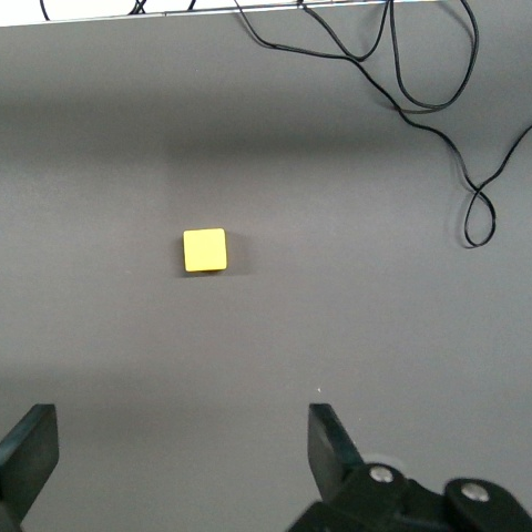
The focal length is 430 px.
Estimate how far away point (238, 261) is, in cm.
56.9
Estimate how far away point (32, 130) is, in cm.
58.0
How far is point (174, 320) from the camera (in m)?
0.58
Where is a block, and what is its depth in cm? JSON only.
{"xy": [205, 244], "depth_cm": 52.5}
